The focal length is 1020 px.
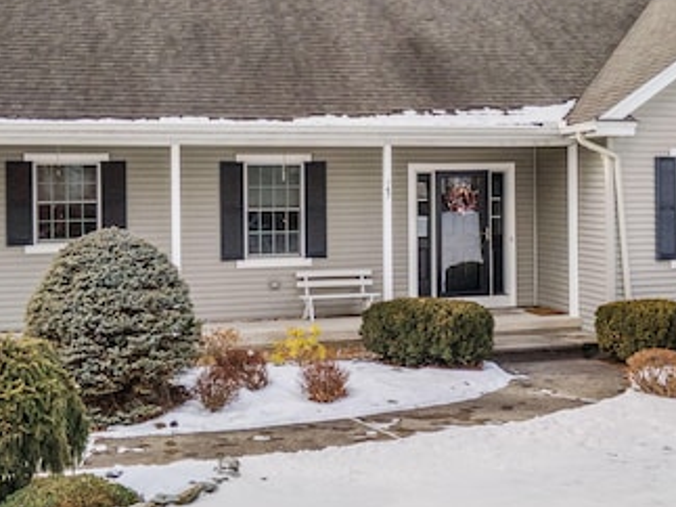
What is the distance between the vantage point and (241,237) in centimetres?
1410

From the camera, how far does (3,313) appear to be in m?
13.4

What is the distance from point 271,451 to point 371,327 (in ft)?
12.9

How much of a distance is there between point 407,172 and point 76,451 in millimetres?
8581

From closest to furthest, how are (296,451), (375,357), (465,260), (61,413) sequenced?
1. (61,413)
2. (296,451)
3. (375,357)
4. (465,260)

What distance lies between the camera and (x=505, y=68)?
15.4 metres

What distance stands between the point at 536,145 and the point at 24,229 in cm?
690

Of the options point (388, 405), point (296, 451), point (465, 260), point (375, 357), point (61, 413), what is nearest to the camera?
point (61, 413)

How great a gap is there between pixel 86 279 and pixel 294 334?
2.54 m

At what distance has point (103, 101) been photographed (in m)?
13.2

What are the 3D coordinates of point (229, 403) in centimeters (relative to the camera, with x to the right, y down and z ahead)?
(-104, 143, 985)

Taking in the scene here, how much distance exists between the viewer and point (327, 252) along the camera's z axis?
14.4 m

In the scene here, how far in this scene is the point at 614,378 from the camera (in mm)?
11502

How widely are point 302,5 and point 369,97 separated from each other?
9.17 ft

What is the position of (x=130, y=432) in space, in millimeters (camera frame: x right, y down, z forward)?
(-1810, 1565, 9073)

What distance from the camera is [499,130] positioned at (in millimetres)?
13399

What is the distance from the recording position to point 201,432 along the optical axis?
9084 mm

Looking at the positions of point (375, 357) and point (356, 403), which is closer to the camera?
point (356, 403)

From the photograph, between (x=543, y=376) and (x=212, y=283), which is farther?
(x=212, y=283)

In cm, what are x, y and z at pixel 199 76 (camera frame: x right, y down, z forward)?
(-189, -243, 1409)

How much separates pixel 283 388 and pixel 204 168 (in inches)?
180

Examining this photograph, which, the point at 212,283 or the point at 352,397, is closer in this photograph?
the point at 352,397

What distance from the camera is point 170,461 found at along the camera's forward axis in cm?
796
